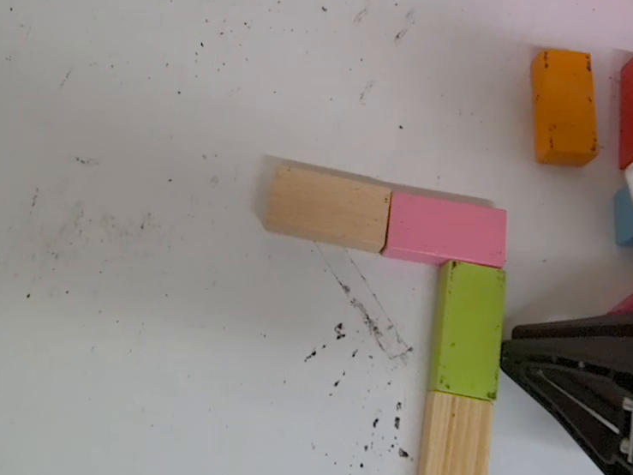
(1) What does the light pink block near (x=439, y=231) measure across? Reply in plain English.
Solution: The physical width of the light pink block near (x=439, y=231) comes out to 3.0 cm.
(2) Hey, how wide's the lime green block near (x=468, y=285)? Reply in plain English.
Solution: A grasp on the lime green block near (x=468, y=285) requires a jaw opening of about 3.2 cm.
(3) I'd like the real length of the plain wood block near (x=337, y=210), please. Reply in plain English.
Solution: The estimated length of the plain wood block near (x=337, y=210) is 5.8 cm.
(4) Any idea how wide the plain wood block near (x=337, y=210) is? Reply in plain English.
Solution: A gripper closing on the plain wood block near (x=337, y=210) needs an opening of about 3.3 cm.
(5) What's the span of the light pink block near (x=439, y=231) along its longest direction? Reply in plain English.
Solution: From one end to the other, the light pink block near (x=439, y=231) is roughly 5.9 cm.
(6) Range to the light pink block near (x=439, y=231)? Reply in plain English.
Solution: The light pink block near (x=439, y=231) appears at a camera distance of 28.2 cm.
